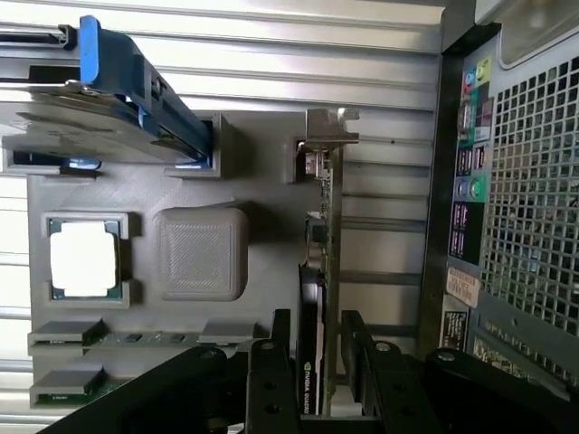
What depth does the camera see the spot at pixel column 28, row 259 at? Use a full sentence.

Seen from the camera, the spot at pixel column 28, row 259 lies at a depth of 255 millimeters.

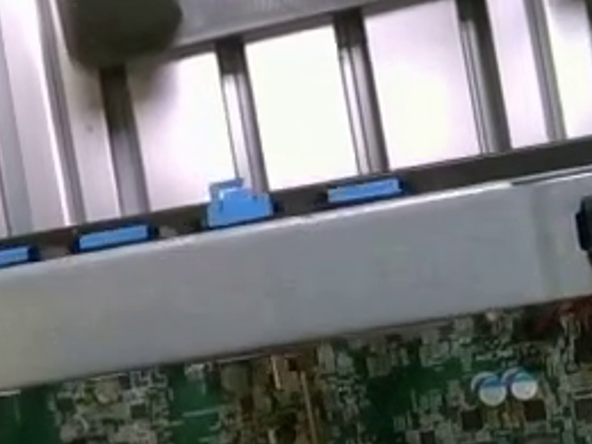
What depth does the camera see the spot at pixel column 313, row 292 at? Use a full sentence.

Seen from the camera, the spot at pixel column 313, row 292 lies at a depth of 121 millimeters.

